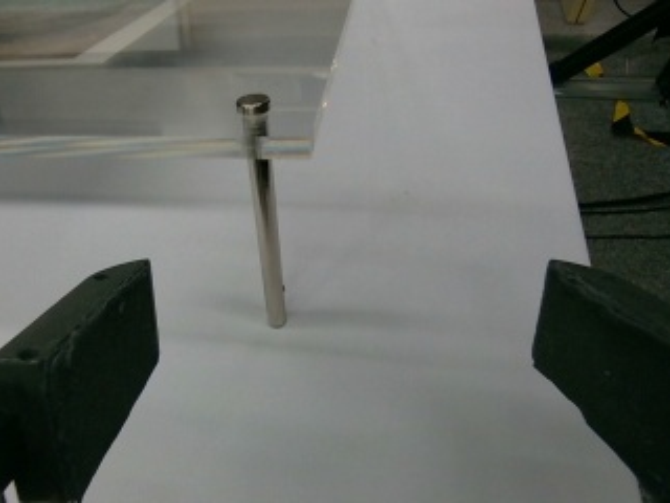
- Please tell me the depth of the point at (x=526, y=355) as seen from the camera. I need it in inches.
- 5.5 inches
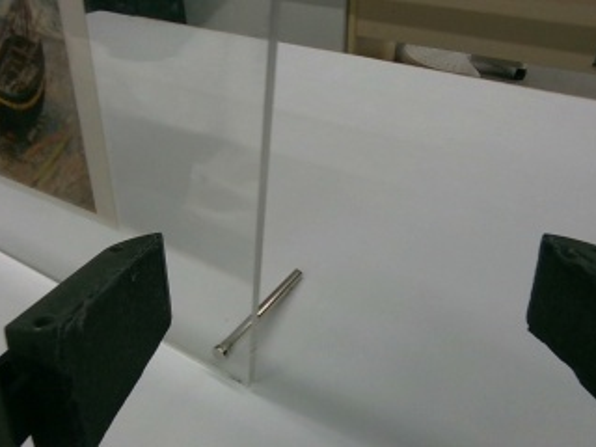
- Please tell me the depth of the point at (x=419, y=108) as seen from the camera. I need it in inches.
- 15.1 inches
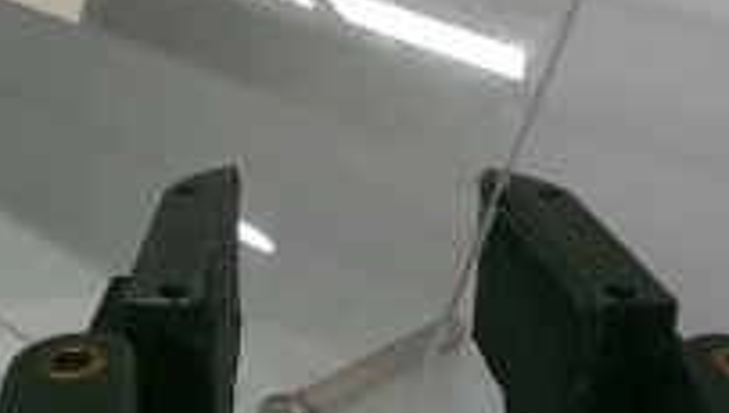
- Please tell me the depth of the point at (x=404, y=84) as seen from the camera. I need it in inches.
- 8.1 inches
